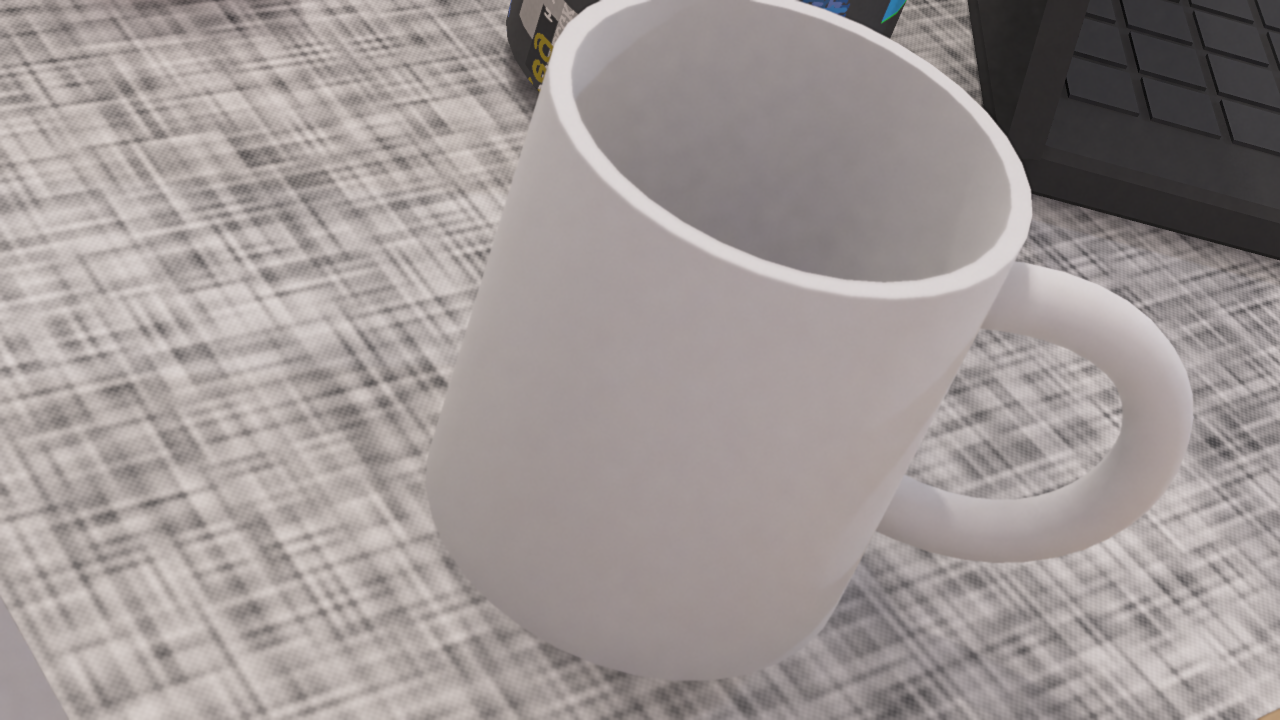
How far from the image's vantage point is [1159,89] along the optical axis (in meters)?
0.46

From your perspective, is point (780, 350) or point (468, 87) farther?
point (468, 87)

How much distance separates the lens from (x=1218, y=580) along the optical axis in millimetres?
365

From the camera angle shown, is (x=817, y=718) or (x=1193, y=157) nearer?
(x=817, y=718)

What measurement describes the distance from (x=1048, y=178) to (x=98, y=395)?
0.21m

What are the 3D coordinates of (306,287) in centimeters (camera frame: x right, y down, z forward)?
(-5.6, -1.2, 35.4)

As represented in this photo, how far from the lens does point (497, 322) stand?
297mm

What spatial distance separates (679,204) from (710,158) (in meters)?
0.01

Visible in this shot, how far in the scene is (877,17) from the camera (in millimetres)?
393

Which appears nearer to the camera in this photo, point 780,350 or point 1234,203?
point 780,350

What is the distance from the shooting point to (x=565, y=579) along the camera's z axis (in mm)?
303

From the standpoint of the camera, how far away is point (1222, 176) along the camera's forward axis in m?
0.45

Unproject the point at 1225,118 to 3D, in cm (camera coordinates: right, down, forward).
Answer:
(12.8, -5.3, 46.4)

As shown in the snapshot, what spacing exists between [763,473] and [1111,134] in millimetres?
191

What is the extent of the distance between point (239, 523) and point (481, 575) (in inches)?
1.43

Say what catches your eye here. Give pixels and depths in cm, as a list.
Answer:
- mug (730, 386): 27.5 cm

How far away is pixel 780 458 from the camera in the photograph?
283 millimetres

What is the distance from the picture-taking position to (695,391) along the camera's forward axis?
27.6 cm
